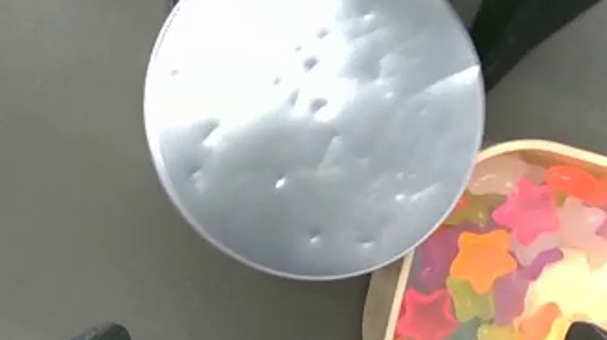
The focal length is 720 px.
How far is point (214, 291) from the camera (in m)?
0.24
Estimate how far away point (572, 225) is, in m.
0.24
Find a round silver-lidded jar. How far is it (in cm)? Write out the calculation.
Location: (313, 94)
Opposite edges: (146, 108), (482, 108)
Size in pixels = 482 - 146 = 336 px
True size ≈ 8.1 cm
Distance from the camera = focal length · true size / size in pixels = 720 · 8.1 / 336 = 17.4 cm
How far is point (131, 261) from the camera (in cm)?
23.2
